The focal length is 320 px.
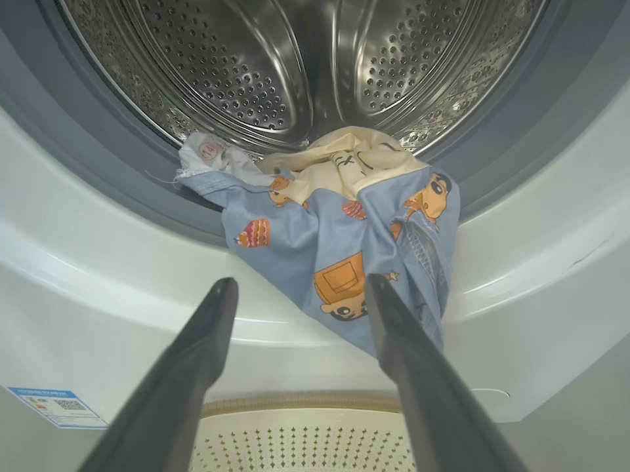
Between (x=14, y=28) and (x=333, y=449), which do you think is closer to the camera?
(x=14, y=28)

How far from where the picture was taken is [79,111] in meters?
0.166

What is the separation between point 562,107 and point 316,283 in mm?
153

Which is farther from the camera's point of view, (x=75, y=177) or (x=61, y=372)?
(x=61, y=372)

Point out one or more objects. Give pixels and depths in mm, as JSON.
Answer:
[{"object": "hanging garment", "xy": [302, 282], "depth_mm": 199}, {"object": "blue label", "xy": [57, 405], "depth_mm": 302}]

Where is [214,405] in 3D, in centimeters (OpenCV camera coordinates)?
(-9.0, 15.2, 28.7)

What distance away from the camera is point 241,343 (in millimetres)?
243

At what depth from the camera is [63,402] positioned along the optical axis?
297 mm

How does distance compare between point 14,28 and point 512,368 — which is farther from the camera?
point 512,368

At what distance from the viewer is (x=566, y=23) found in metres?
0.145

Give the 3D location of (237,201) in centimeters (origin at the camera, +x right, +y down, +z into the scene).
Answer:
(-4.3, -1.9, 17.6)

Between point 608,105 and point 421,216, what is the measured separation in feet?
0.344

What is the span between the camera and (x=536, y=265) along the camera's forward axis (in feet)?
0.686

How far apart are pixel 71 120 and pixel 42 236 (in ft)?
0.252

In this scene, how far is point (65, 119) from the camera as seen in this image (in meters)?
0.156

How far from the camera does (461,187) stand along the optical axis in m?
0.179

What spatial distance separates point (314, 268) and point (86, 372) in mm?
224

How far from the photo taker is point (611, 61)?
0.452 feet
